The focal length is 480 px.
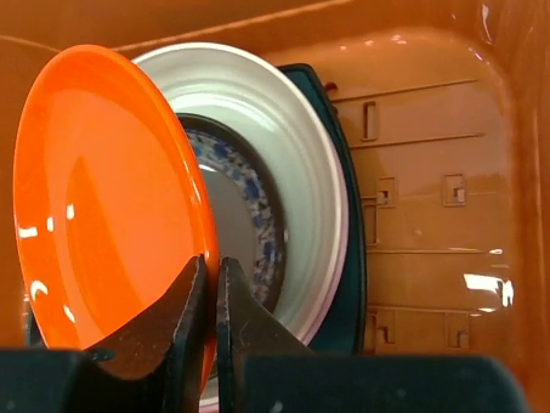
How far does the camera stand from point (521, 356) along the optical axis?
0.24 metres

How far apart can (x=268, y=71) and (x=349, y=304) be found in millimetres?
122

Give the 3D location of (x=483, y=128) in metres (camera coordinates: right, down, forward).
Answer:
(0.113, -0.042, 0.268)

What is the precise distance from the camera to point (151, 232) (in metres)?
0.18

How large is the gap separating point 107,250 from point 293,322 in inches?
3.58

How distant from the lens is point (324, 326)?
233 millimetres

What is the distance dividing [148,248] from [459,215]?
170 mm

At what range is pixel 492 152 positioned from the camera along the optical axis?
265 mm

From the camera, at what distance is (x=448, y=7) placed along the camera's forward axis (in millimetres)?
256

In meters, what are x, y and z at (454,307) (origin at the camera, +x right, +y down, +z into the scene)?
(0.095, 0.054, 0.259)

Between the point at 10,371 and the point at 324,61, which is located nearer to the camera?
the point at 10,371

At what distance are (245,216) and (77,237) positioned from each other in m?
0.08

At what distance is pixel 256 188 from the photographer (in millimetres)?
240

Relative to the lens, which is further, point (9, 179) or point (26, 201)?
point (9, 179)

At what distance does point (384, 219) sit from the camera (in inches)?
11.05

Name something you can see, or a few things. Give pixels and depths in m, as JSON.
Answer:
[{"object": "orange plate", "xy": [106, 198], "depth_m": 0.202}, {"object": "stacked plates", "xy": [295, 162], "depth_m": 0.235}, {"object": "bin", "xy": [429, 233], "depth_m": 0.270}]

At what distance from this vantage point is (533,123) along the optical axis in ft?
0.74

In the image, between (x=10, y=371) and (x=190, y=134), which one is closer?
(x=10, y=371)
